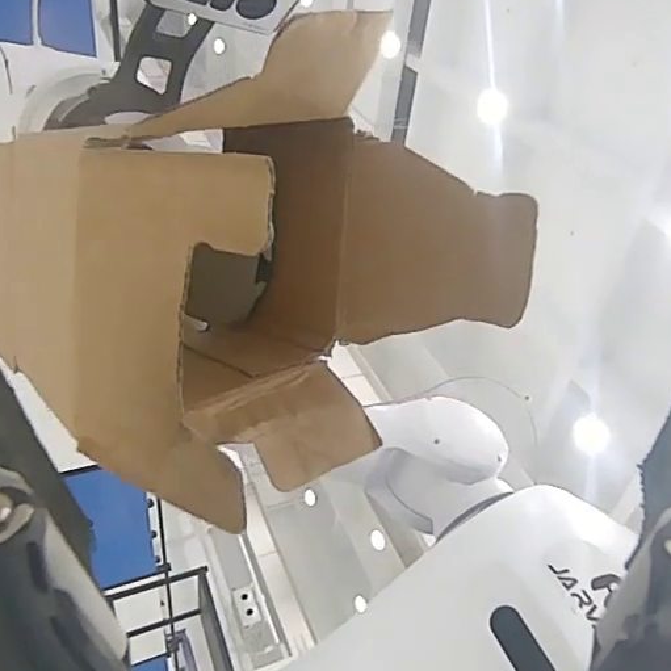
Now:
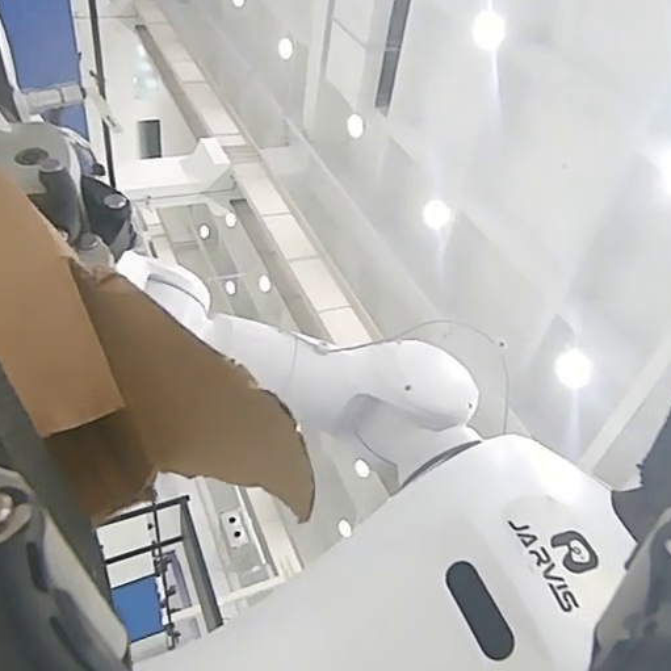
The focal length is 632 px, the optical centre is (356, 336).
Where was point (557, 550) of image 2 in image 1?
[598, 593]
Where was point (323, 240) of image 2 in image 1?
hidden
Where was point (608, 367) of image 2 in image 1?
[626, 430]
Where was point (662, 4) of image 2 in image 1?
[659, 77]
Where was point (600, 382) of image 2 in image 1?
[619, 446]
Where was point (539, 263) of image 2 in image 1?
[551, 327]
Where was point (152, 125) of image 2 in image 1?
hidden
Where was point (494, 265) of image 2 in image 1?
[507, 331]
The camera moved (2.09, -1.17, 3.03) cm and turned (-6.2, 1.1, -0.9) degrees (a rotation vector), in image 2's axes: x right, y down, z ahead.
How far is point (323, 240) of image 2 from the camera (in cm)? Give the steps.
Same point in image 1: hidden, so can't triangulate
Estimated depth ≈ 699.5 cm
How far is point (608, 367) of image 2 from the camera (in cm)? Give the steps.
Same point in image 1: (626, 430)
Lens distortion: small
With the camera's turn undone = (626, 430) rotated by (6.2, -1.1, 0.9) degrees = (608, 365)
Shift in y = 365 − 367 = -2 px, too small to triangulate
Estimated depth ≈ 492.9 cm
